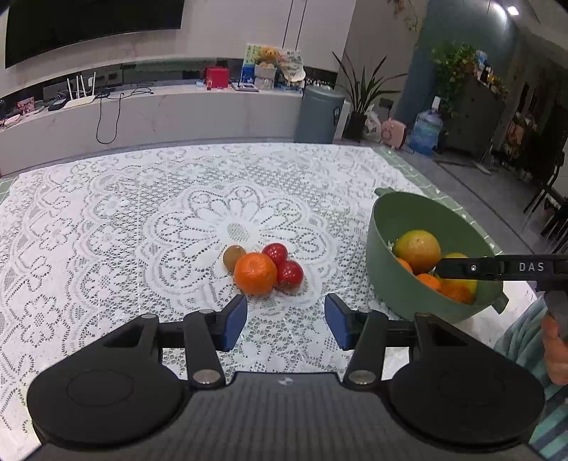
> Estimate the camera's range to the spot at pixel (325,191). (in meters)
0.457 m
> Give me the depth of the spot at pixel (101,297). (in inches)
8.9 in
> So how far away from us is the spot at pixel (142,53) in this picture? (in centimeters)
114.0 cm
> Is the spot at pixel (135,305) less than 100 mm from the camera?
no
